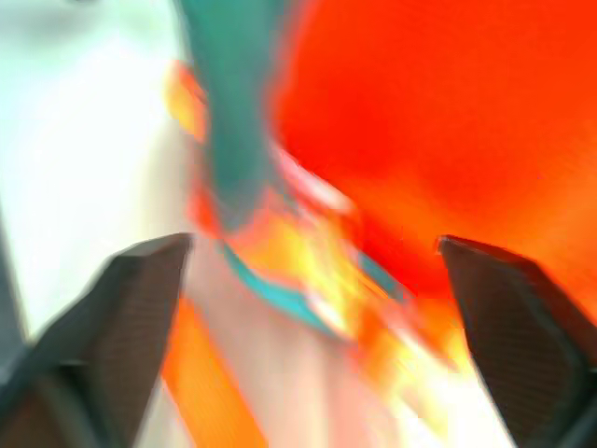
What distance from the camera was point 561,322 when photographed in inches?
2.36

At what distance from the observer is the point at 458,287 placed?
93mm

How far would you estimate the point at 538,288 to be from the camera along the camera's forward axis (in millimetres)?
66

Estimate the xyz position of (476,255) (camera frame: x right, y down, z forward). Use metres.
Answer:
(0.042, 0.007, 0.084)

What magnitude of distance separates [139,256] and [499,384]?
0.253 ft

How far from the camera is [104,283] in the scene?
0.224 feet

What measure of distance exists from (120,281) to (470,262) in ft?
0.249

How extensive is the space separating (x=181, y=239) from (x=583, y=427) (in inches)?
3.55

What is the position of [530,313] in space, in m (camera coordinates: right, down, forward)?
(0.042, 0.016, 0.064)

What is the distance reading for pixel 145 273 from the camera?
7.2cm

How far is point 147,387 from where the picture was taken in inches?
2.92

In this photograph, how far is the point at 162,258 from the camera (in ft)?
0.268

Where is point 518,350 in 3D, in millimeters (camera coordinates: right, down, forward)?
(42, 24, 68)

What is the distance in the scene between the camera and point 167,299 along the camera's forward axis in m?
0.085

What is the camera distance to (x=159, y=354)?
0.263 feet
